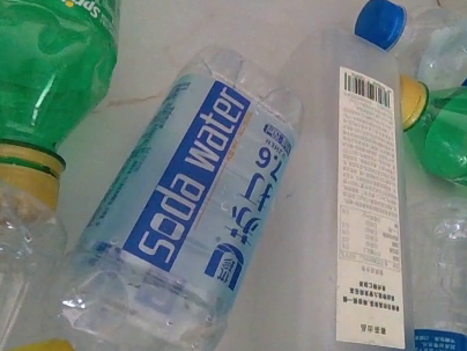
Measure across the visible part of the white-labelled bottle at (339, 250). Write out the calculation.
Real span ≈ 5.7 cm
Edges: (271, 250), (404, 250)
Span in pixels = 404 - 271 = 133 px
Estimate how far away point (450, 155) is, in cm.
28.1
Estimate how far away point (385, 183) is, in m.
0.203
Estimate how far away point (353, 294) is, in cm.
17.4
